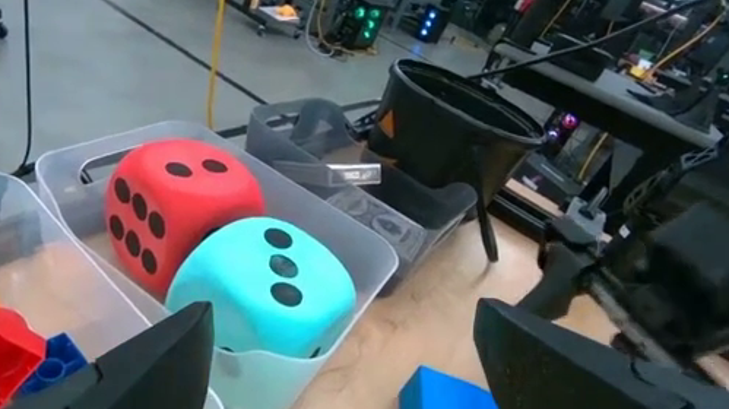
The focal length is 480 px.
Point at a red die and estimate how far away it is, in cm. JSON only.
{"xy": [177, 197], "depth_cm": 27.6}
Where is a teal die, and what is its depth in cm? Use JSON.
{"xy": [263, 281], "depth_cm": 24.1}
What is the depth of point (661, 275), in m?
0.282
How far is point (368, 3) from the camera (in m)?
4.216
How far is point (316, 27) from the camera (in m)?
4.105
